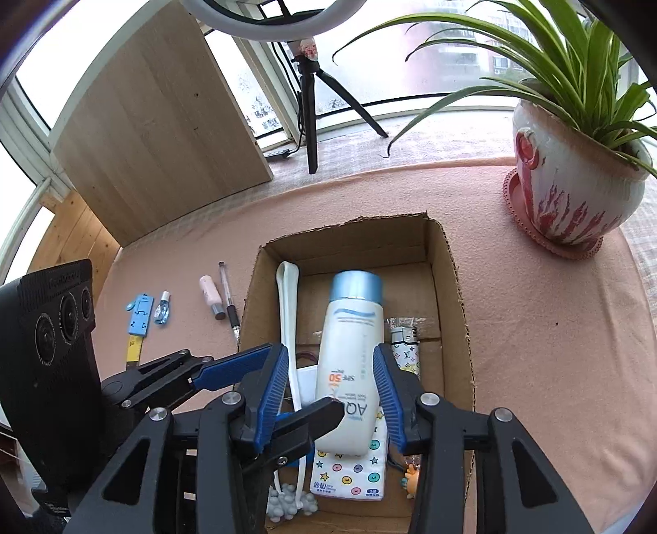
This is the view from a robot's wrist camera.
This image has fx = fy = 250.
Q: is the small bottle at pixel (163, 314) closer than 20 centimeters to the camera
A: no
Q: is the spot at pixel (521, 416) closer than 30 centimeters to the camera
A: yes
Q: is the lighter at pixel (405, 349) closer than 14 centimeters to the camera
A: no
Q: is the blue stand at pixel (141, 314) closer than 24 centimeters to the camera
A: no
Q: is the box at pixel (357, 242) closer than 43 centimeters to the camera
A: yes
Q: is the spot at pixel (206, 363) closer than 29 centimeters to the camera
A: yes
